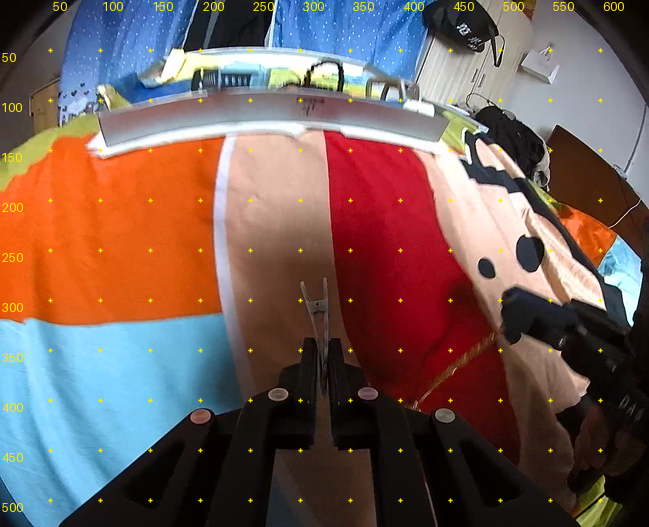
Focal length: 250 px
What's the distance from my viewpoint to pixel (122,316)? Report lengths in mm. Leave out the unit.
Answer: 109
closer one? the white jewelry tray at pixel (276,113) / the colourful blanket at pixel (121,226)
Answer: colourful blanket
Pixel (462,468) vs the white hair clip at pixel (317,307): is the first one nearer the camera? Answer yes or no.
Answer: yes
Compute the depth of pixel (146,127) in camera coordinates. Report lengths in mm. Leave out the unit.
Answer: 132
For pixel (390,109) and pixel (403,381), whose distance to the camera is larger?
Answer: pixel (390,109)
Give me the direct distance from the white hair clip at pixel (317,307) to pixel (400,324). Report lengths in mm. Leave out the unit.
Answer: 63
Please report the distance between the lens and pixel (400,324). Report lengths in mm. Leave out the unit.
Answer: 164
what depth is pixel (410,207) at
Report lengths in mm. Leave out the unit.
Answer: 189
